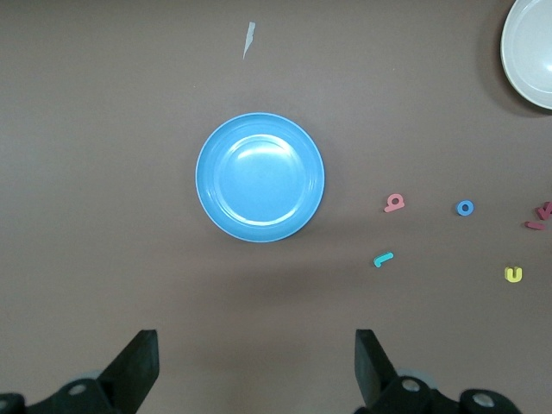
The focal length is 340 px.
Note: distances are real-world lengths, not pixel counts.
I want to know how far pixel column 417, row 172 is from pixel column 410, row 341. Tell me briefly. Around 11.2 inches, point to point.
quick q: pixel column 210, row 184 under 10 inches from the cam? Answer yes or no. no
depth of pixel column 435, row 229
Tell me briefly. Looks like 21.1 inches.
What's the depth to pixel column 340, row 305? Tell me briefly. Depth: 22.1 inches.
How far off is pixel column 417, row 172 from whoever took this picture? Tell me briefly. 20.7 inches.
